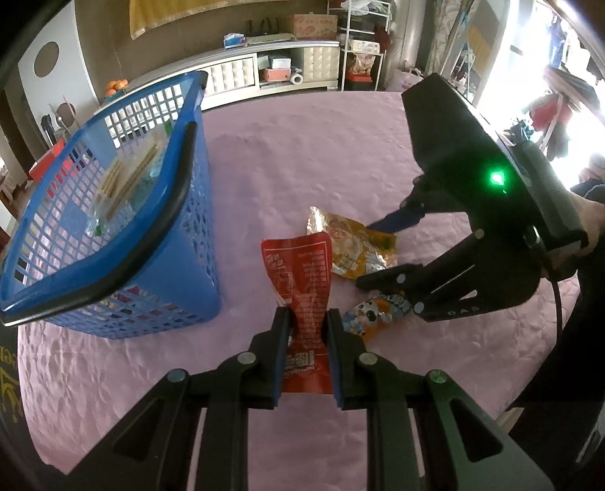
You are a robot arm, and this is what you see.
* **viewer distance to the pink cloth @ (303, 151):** 0.280 m
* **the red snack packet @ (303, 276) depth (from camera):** 0.112 m
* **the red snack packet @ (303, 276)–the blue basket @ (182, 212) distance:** 0.063 m
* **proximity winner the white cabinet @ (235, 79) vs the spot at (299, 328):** the spot at (299, 328)
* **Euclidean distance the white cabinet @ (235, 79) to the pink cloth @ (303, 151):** 1.347 m
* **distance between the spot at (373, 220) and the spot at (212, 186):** 0.182 m
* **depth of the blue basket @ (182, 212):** 0.075 m
